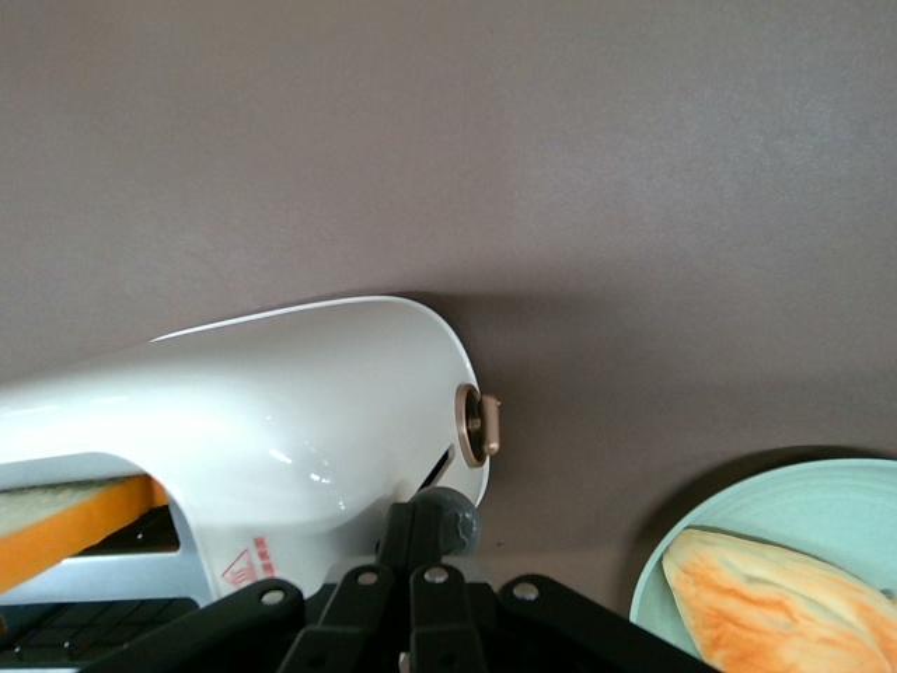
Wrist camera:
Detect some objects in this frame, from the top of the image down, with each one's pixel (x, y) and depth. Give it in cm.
1. white toaster: [282, 442]; 14.9 cm
2. green plate: [843, 513]; 25.8 cm
3. orange bread slice: [41, 527]; 15.0 cm
4. orange bread slice: [746, 606]; 24.0 cm

